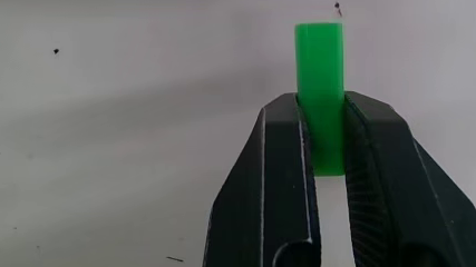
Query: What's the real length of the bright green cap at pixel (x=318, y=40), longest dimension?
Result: about 32 millimeters
